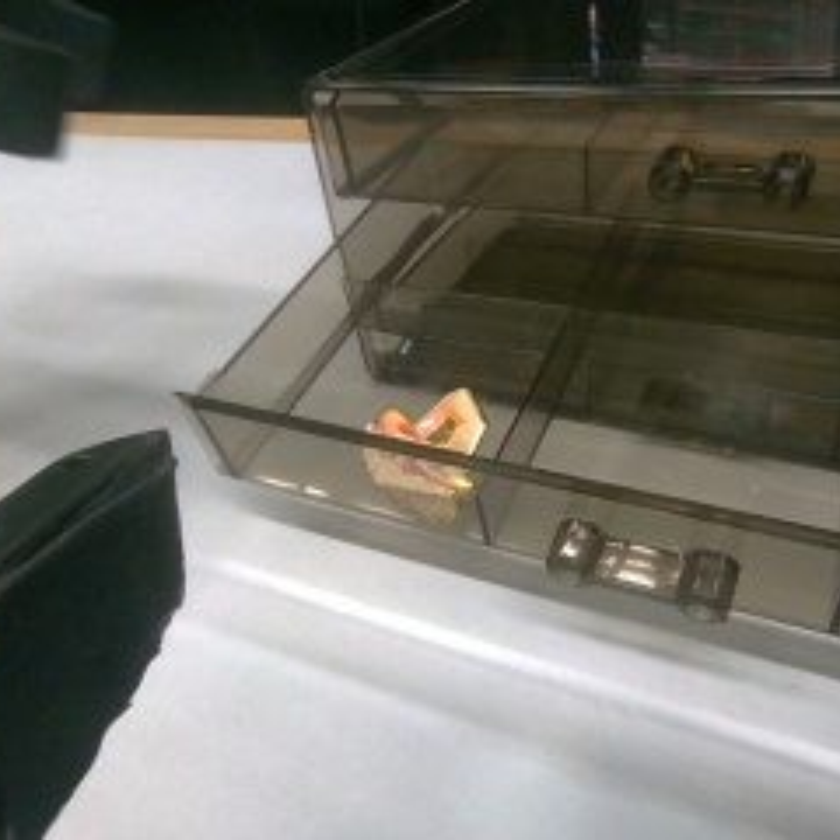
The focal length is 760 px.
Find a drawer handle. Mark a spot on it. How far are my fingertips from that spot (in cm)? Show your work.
Where the fingertips would meet: at (527, 463), depth: about 11.2 cm
Drawer handle: at (687, 579), depth: about 13.9 cm
Ahead = object depth - fingertip depth = 13.9 - 11.2 = 2.7 cm
Right of the fingertips: about 3.1 cm
Down from the fingertips: about 2.3 cm
Total distance = sqrt(ahead^2 + right^2 + down^2) = sqrt(2.7^2 + 3.1^2 + 2.3^2) = 4.7 cm
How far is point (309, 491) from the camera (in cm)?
19.0
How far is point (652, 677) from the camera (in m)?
0.17
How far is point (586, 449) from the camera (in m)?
0.23
